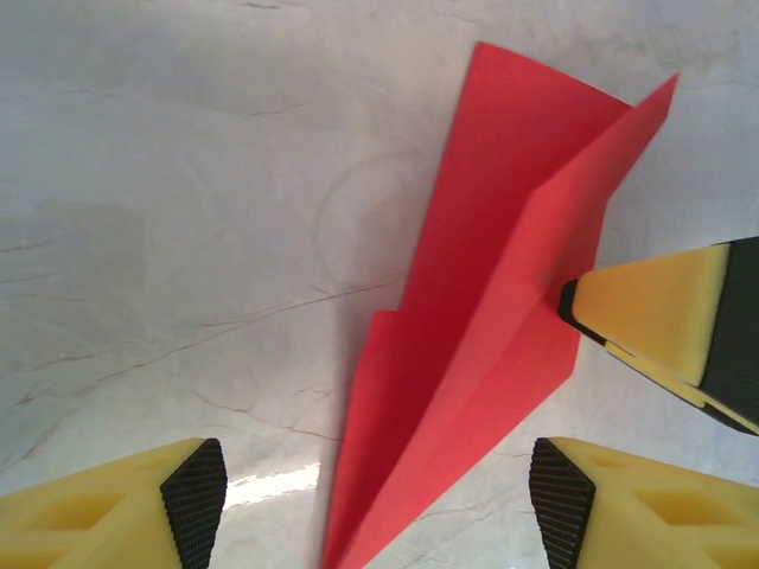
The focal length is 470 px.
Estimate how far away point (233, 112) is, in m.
0.120
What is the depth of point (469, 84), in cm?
15.9
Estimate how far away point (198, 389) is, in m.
0.120
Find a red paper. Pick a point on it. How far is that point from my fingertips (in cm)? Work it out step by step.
Where the fingertips would meet: pixel (376, 462), depth ≈ 9.3 cm
Red paper: pixel (465, 289), depth ≈ 15.7 cm
Ahead = object depth − fingertip depth = 15.7 − 9.3 = 6.4 cm
Right of the fingertips ≈ 3.0 cm
Down from the fingertips ≈ -3.4 cm
Straight-line distance = √(ahead² + right² + down²) = √(6.4² + 3.0² + (-3.4)²) = 7.8 cm
